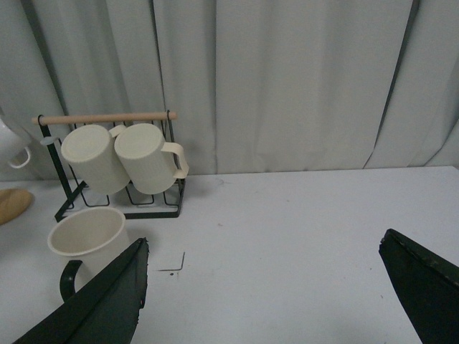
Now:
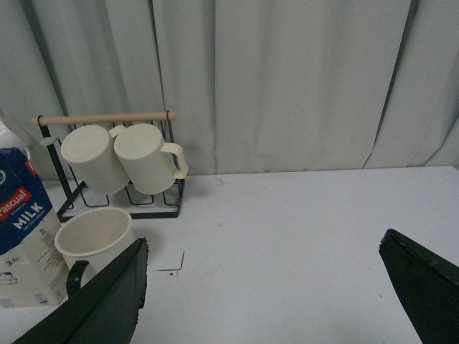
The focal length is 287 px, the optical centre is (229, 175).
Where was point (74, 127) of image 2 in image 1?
[74, 127]
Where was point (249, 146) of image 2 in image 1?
[250, 146]
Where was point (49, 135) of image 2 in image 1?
[49, 134]
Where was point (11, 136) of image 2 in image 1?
[11, 135]
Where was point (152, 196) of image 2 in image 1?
[152, 196]
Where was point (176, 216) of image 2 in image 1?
[177, 215]
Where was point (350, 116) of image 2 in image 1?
[351, 116]
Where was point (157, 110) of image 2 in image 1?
[157, 110]
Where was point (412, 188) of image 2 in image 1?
[413, 188]
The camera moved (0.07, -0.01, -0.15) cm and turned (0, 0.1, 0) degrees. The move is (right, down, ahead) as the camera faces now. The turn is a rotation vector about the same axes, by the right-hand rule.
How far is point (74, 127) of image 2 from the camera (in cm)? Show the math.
Same point in image 1: (74, 127)
Lens distortion: small
Without the rotation = (74, 127) rotated by (0, -0.1, 0) degrees = (73, 127)
Shift in x = 73 − 74 = -1 px, too small to triangulate
Depth ≈ 51.9 cm
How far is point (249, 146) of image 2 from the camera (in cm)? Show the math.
Same point in image 1: (250, 146)
Lens distortion: small
Without the rotation = (250, 146) rotated by (0, -0.1, 0) degrees = (249, 146)
Shift in x = 249 − 249 = 0 px, too small to triangulate
Depth ≈ 60.1 cm
